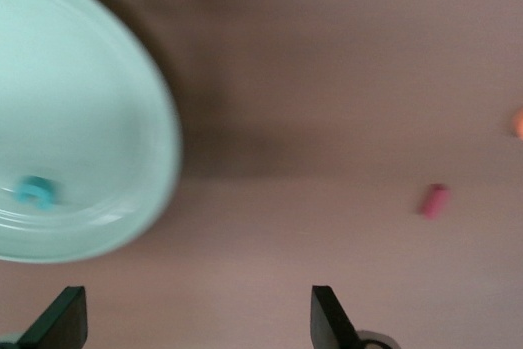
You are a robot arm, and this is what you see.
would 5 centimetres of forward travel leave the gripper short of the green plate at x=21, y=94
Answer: Yes.
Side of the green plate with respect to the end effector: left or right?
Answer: Left.
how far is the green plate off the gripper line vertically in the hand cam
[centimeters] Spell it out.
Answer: Up: nine centimetres.
